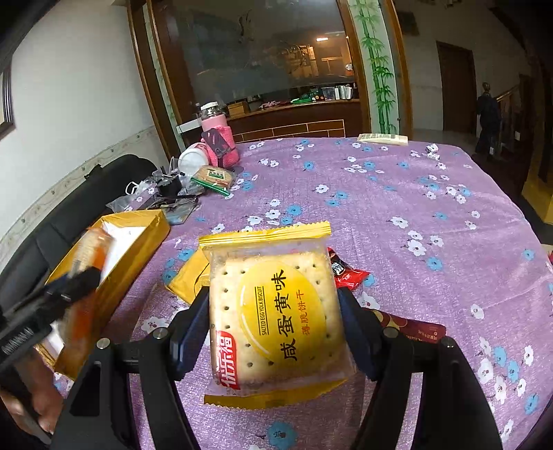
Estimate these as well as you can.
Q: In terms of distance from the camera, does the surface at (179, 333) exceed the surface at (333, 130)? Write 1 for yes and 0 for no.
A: 0
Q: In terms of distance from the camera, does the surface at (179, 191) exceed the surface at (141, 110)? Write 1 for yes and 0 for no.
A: 0
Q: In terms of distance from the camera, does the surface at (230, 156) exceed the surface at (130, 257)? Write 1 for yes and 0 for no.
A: 1
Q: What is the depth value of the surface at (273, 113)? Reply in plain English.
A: 108.6 cm or so.
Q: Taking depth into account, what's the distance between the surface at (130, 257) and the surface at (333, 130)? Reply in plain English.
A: About 112.1 cm.
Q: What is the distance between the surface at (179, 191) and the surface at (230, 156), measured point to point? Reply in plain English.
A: Close to 18.6 cm.
